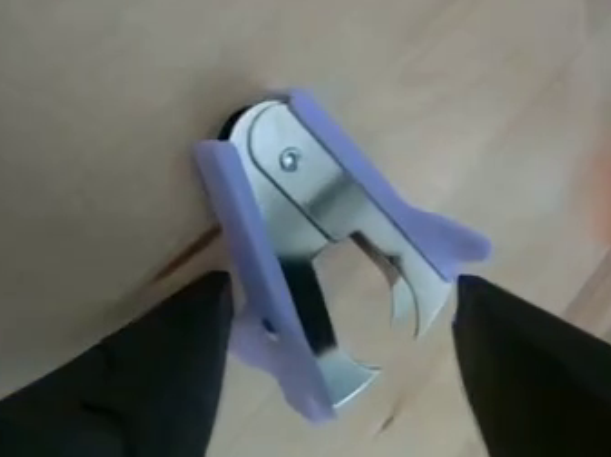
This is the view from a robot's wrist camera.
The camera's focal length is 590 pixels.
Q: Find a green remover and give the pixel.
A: No green remover in view, so I can't say.
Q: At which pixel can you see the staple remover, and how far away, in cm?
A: (321, 243), 10.2cm
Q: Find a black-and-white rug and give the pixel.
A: I don't see the black-and-white rug anywhere in the frame.
